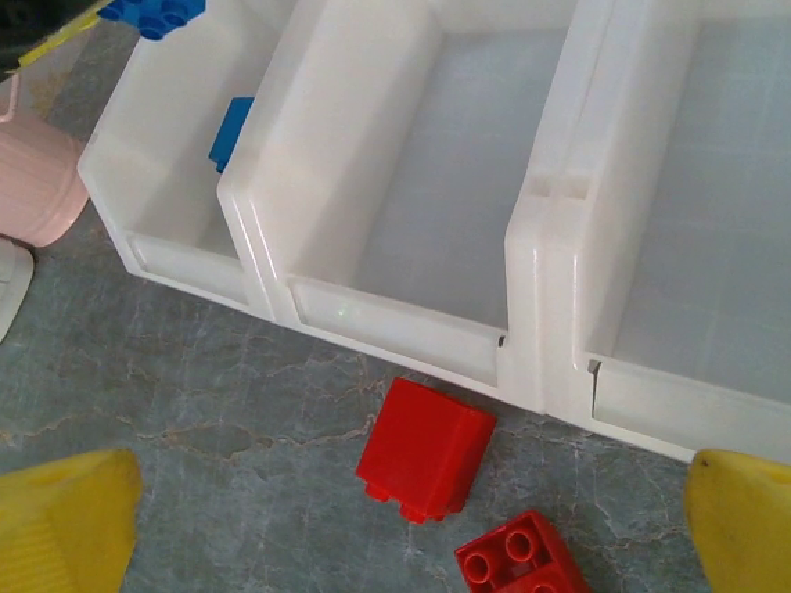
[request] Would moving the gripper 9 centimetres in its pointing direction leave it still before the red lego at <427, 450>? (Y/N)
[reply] N
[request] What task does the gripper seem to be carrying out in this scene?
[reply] It seems to be sorting toy bricks into white bins.
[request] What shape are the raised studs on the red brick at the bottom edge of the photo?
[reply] Round, with hollow centers
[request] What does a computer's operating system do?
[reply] It manages the computer's hardware and lets other programs run.
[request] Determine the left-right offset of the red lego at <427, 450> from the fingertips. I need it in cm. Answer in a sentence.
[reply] It comes to 0.5 centimetres to the right.
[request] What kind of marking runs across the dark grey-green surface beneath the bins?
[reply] Thin, crack-like veins
